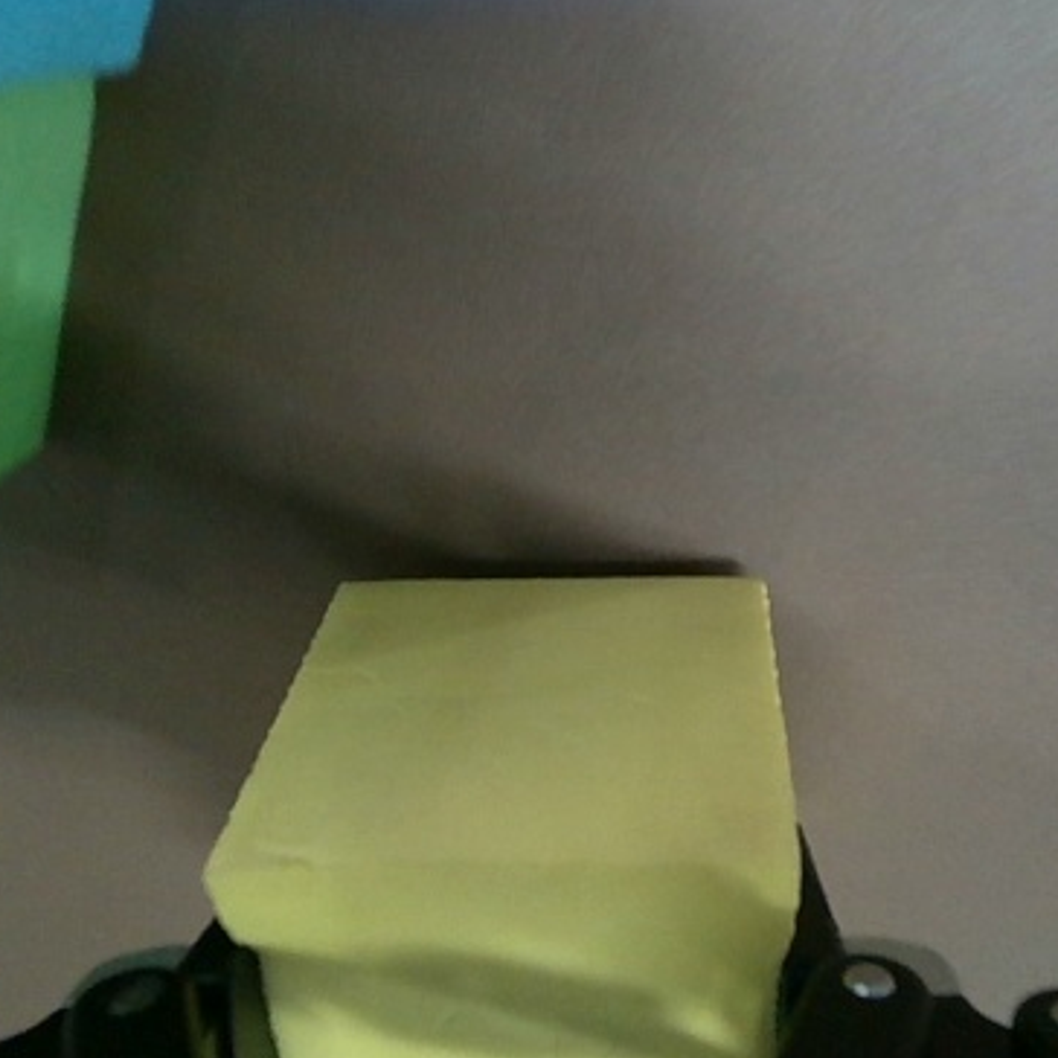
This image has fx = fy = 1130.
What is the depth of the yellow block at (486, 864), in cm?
11.7
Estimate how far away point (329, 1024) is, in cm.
12.5
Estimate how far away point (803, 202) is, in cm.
15.2
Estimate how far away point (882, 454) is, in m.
0.165
